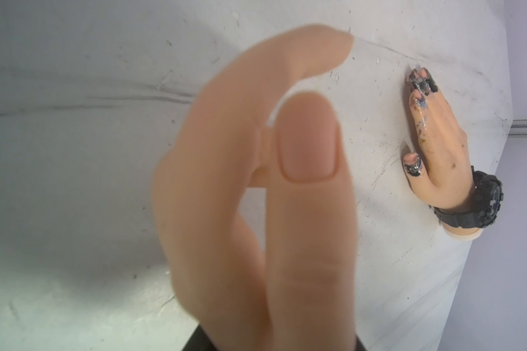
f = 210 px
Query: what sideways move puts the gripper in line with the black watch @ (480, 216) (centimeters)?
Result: 23.9 centimeters right
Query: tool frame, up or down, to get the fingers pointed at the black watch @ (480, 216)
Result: Down
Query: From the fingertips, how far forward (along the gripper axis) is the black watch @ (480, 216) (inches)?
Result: Around 5.7 inches
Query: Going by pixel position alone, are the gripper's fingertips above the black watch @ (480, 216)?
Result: No
